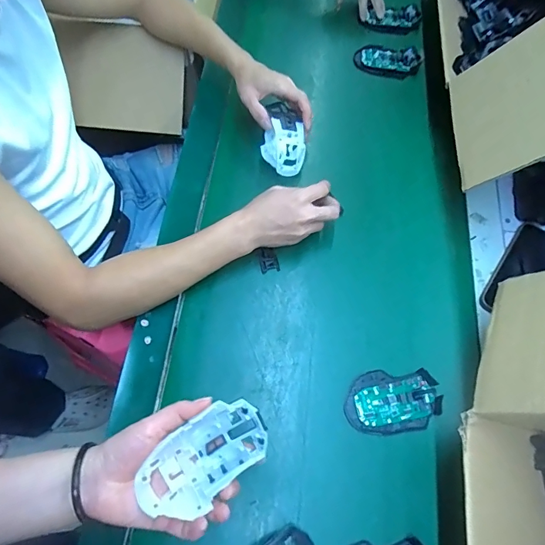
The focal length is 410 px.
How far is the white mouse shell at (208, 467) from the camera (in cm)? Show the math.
Edge pixels: (146, 514), (255, 406)
Actual size ≈ 13.5 cm
Size in the image = √((255 - 146)² + (514 - 406)²) = 153 px
Depth = focal length × actual size / size in the image = 410 × 13.5 / 153 = 36.2 cm
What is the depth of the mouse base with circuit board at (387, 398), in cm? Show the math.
Edge pixels: (344, 404), (442, 400)
Actual size ≈ 12.0 cm
Size in the image = √((442 - 344)² + (404 - 400)²) = 98 px
Depth = focal length × actual size / size in the image = 410 × 12.0 / 98 = 50.2 cm
